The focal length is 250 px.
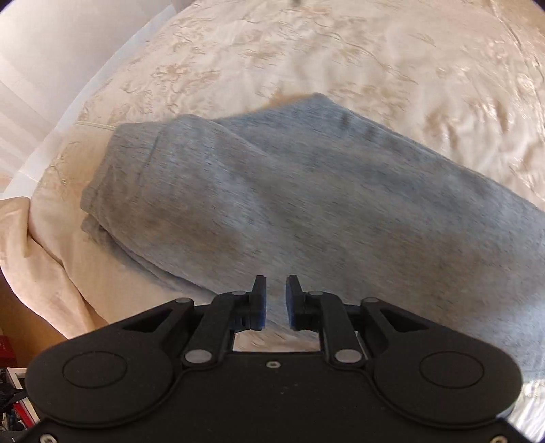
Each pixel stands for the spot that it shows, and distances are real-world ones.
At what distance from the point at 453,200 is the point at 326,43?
0.292m

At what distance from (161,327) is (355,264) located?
0.600ft

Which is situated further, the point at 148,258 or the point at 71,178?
the point at 71,178

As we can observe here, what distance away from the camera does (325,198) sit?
0.239 metres

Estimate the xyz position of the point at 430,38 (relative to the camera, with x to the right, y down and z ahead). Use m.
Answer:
(0.262, -0.308, 0.279)

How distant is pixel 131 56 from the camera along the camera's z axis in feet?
1.500

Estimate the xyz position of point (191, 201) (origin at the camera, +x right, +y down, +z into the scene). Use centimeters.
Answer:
(-8.7, -2.2, 25.6)

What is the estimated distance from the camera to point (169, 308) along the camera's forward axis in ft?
0.282

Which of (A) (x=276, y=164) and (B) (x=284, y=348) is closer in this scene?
(B) (x=284, y=348)

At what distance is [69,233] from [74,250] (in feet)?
0.124

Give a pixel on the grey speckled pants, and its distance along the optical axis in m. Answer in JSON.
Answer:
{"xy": [307, 204], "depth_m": 0.241}

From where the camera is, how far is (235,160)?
0.851ft

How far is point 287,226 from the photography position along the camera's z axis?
0.787 ft

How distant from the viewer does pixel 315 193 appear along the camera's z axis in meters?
0.241

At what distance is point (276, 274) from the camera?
22.8 centimetres

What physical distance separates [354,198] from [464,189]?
0.408 ft

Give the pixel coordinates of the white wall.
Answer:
[40, 67]

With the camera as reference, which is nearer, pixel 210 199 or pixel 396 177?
pixel 396 177

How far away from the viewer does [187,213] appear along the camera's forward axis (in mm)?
255
